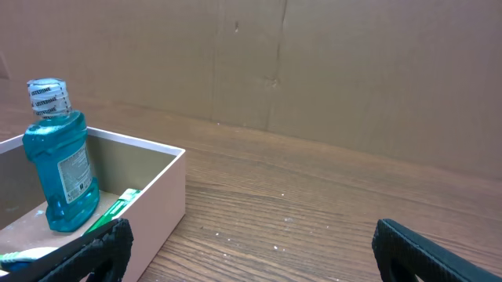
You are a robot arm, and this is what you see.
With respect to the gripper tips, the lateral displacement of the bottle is 20 cm left.
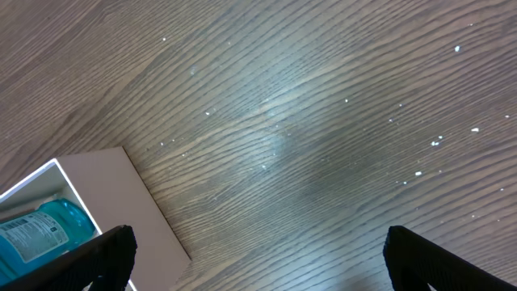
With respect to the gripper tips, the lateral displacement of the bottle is 26 cm left.
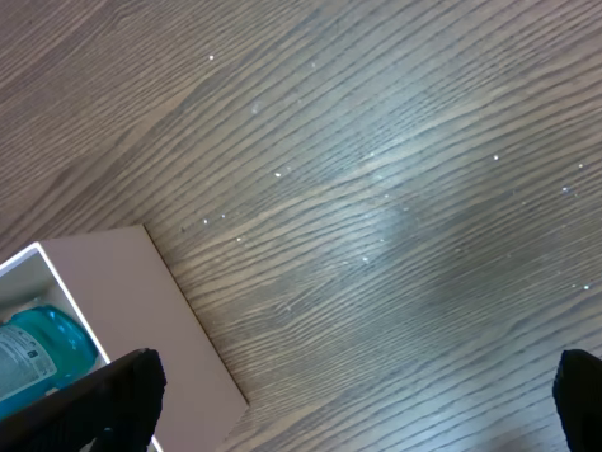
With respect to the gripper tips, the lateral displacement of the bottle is 26 cm left.
